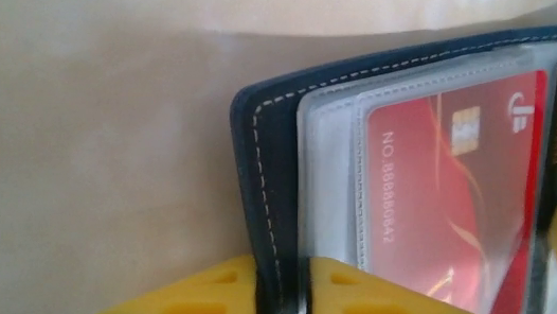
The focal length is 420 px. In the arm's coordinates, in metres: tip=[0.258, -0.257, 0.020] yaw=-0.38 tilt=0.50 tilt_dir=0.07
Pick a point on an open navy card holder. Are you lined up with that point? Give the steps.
Open navy card holder: pixel (265, 175)
Going straight down, the gripper lands at: (285, 277)
Gap right in the image ≈ -0.006 m
Gap up in the image ≈ 0.027 m
Image right, in the arm's axes = (cos(yaw), sin(yaw)) = (cos(-0.38), sin(-0.38)) = (0.929, -0.371)
Image up, in the arm's axes = (-sin(yaw), cos(yaw)) = (0.371, 0.929)
Move = gap right * image right + gap up * image up = -0.006 * (0.929, -0.371) + 0.027 * (0.371, 0.929) = (0.004, 0.027) m
Goal = tip + move = (0.258, -0.257) + (0.004, 0.027) = (0.262, -0.230) m
Distance to move = sqrt(0.004^2 + 0.027^2) = 0.027 m
Lined up (within 0.02 m)? 0.027 >= 0.02, so no
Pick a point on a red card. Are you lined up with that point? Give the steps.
Red card: pixel (448, 187)
Going straight down, the gripper lands at: (285, 277)
Gap right in the image ≈ 0.040 m
Gap up in the image ≈ 0.017 m
Image right, in the arm's axes = (cos(yaw), sin(yaw)) = (cos(-0.38), sin(-0.38)) = (0.929, -0.371)
Image up, in the arm's axes = (-sin(yaw), cos(yaw)) = (0.371, 0.929)
Move = gap right * image right + gap up * image up = 0.040 * (0.929, -0.371) + 0.017 * (0.371, 0.929) = (0.043, 0.001) m
Goal = tip + move = (0.258, -0.257) + (0.043, 0.001) = (0.301, -0.256) m
Distance to move = sqrt(0.043^2 + 0.001^2) = 0.043 m
Lined up (within 0.02 m)? 0.043 >= 0.02, so no
